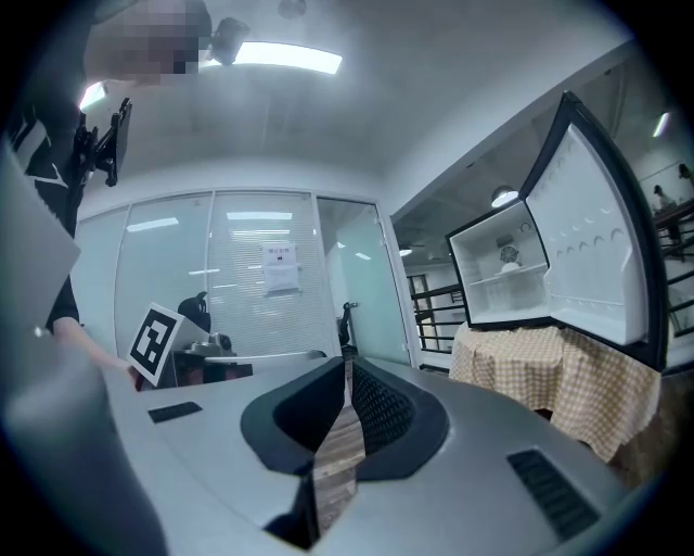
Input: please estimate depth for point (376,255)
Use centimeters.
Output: It's roughly 214cm from the lens.
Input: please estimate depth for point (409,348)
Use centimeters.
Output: It's roughly 182cm from the lens.
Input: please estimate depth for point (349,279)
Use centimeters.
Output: It's roughly 220cm from the lens.
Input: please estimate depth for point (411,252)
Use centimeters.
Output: It's roughly 431cm from the lens.
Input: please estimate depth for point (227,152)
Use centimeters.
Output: It's roughly 144cm from the lens.
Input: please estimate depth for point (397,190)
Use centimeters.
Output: It's roughly 207cm from the lens.
